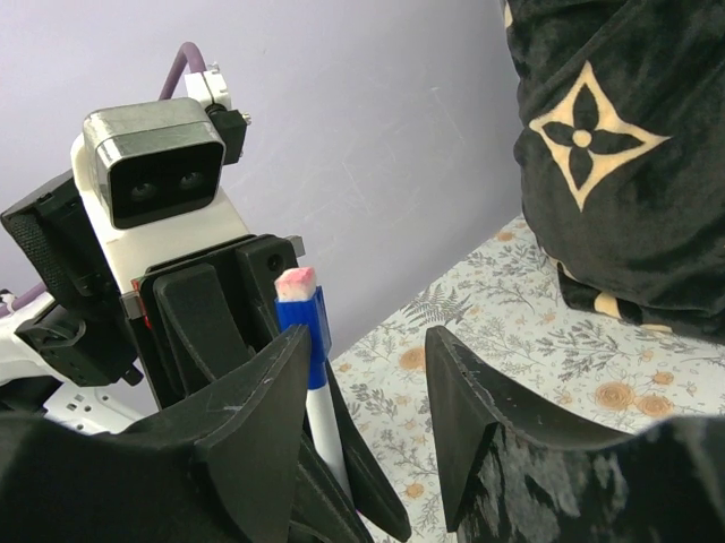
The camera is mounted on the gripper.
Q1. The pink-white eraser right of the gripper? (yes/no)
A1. No.

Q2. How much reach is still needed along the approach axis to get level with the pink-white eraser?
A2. About 1.1 centimetres.

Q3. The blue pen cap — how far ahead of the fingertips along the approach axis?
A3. About 0.6 centimetres.

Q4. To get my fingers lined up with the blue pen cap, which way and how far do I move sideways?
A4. Left: 1.8 centimetres.

